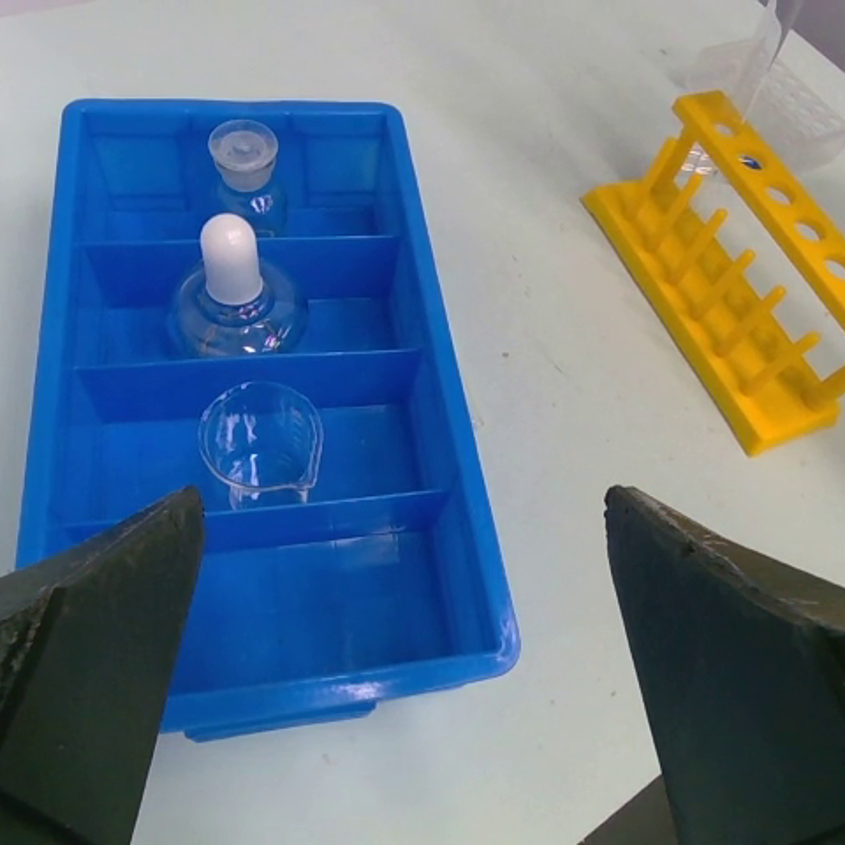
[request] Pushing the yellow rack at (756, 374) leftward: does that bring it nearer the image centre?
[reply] yes
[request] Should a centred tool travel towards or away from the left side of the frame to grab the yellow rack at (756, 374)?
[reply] away from
